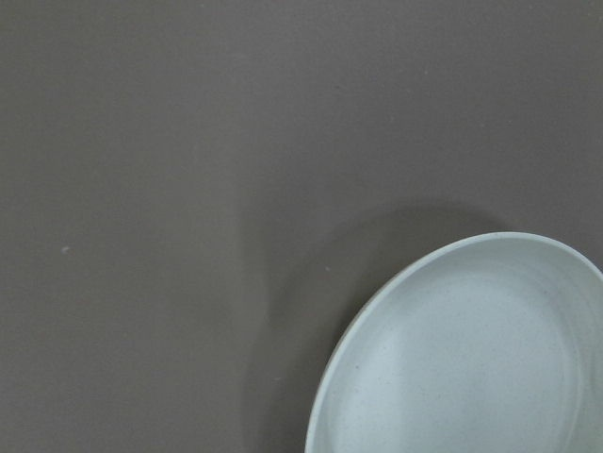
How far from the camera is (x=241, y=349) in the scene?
173 millimetres

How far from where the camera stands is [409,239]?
19.7 centimetres

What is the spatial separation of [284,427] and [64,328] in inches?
3.70

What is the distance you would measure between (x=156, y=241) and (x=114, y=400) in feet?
0.196

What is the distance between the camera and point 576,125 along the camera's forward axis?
0.721 feet

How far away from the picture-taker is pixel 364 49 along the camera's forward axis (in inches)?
7.22

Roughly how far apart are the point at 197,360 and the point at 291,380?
41 millimetres

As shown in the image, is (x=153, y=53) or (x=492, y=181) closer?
(x=153, y=53)

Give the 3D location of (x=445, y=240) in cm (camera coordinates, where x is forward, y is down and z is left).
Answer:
(20.3, 0.5, -6.6)

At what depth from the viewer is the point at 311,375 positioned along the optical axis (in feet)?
0.609

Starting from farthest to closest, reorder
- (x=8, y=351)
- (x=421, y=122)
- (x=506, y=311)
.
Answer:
1. (x=506, y=311)
2. (x=421, y=122)
3. (x=8, y=351)

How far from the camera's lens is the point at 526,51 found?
20.8 centimetres

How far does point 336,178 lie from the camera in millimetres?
183

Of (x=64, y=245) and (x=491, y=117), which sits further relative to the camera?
(x=491, y=117)

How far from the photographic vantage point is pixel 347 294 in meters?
0.189

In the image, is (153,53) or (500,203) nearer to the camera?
(153,53)

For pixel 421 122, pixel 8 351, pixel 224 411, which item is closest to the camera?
pixel 8 351

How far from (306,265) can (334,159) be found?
4.6 cm

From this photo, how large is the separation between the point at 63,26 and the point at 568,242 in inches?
9.66

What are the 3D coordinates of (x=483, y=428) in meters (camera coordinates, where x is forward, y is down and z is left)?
(0.221, 0.101, -0.092)

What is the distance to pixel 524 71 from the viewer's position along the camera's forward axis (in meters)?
0.209

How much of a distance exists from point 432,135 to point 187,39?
4.32 inches

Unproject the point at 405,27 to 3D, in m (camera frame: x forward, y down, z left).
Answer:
(0.189, -0.087, -0.045)
